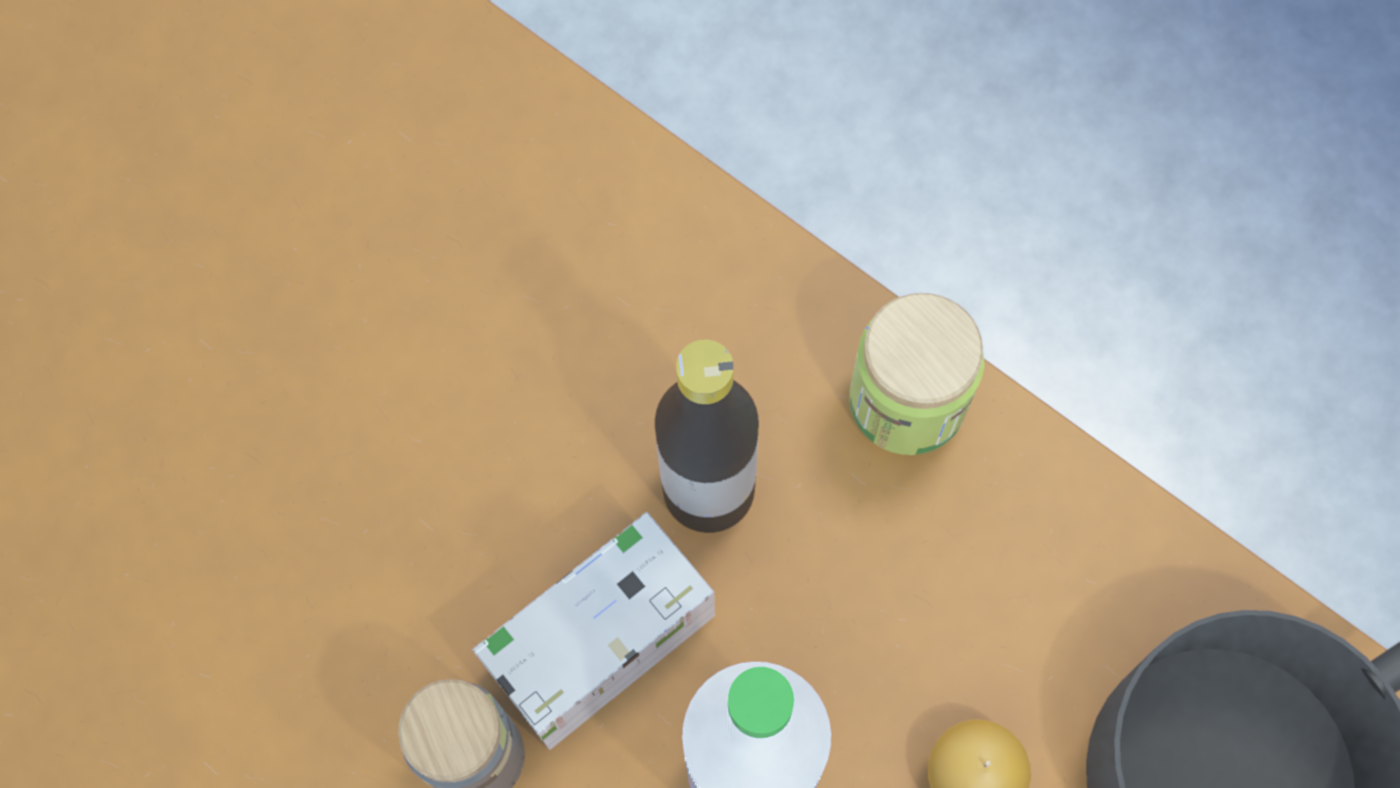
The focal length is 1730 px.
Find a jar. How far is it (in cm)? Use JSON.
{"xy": [916, 373], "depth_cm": 103.9}
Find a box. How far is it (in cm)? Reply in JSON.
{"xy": [597, 630], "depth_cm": 102.4}
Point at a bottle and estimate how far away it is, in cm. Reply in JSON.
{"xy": [756, 730], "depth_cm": 77.5}
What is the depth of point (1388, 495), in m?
2.01
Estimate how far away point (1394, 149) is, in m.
2.16
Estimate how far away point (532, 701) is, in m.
1.01
